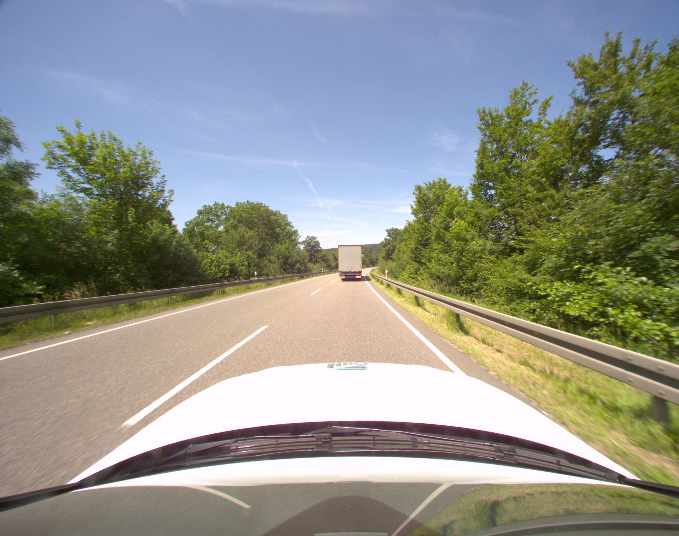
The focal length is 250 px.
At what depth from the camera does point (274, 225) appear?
43.9m

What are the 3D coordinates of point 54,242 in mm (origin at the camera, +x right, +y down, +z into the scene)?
(-11548, -941, 10107)

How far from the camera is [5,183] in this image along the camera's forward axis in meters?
7.82

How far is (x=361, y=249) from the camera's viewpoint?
2654cm

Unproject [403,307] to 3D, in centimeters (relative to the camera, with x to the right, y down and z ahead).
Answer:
(222, 152, 944)

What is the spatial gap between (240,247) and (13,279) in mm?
21459

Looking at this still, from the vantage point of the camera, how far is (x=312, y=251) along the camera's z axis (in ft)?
243

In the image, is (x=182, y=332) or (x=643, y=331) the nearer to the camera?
(x=643, y=331)

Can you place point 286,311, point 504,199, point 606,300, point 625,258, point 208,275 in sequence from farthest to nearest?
point 208,275, point 504,199, point 286,311, point 625,258, point 606,300

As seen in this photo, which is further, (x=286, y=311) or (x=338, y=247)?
(x=338, y=247)

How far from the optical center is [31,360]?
4.26m

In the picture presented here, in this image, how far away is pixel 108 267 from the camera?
1397cm

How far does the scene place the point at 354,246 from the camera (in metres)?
26.9

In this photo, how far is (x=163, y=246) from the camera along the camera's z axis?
1462cm

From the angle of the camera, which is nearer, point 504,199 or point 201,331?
point 201,331

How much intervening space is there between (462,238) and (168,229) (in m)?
17.1

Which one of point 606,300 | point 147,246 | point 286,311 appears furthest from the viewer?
point 147,246

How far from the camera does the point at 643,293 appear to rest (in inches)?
171

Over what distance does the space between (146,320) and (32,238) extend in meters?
5.46

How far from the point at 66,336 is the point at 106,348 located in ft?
6.54

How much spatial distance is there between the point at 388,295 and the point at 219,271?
1398 cm

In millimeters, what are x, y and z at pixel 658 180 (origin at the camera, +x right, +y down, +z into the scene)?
(5900, -1598, 4764)

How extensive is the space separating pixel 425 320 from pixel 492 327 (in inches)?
106
